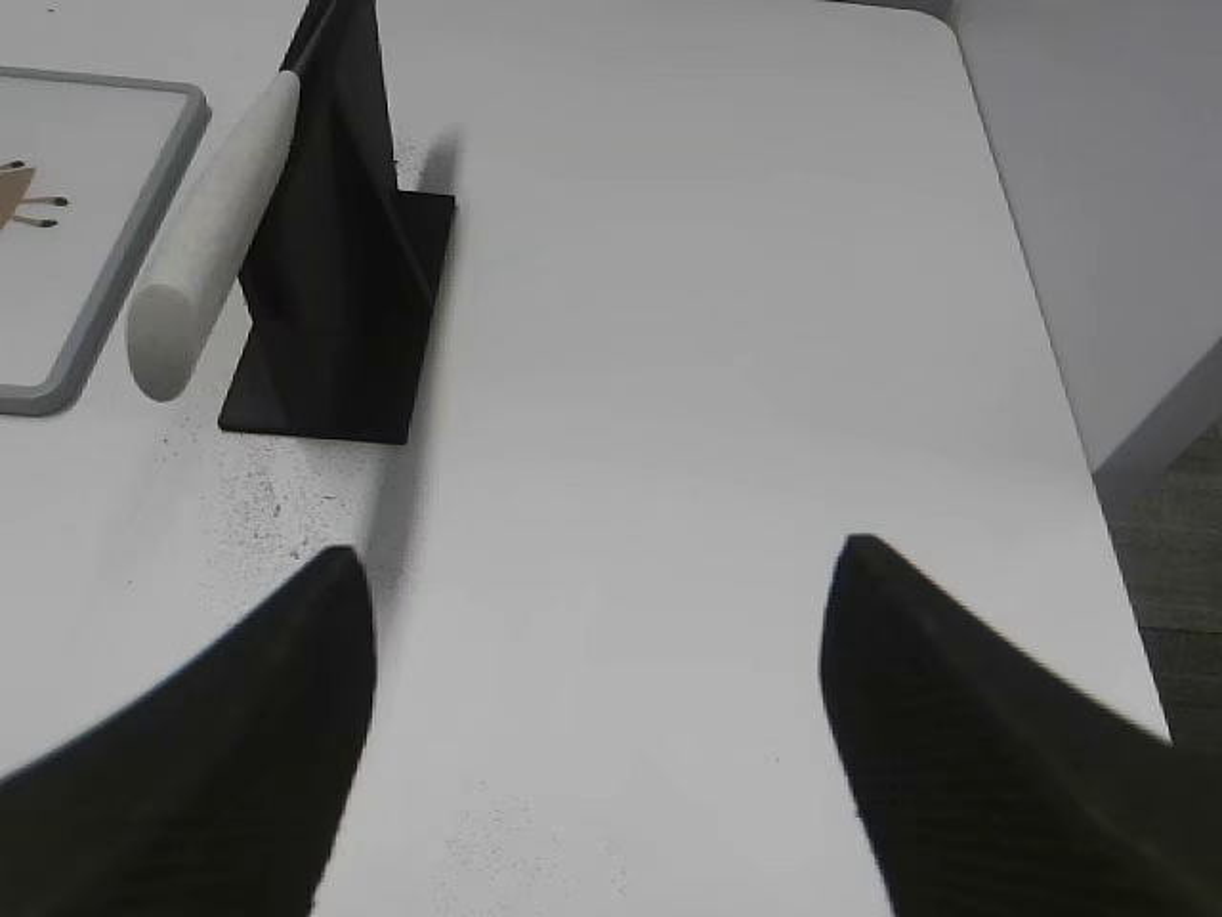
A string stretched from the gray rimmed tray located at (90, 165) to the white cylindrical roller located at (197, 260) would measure 285 mm.
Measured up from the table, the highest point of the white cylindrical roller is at 151 mm.
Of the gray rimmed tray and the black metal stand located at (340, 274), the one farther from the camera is the gray rimmed tray.
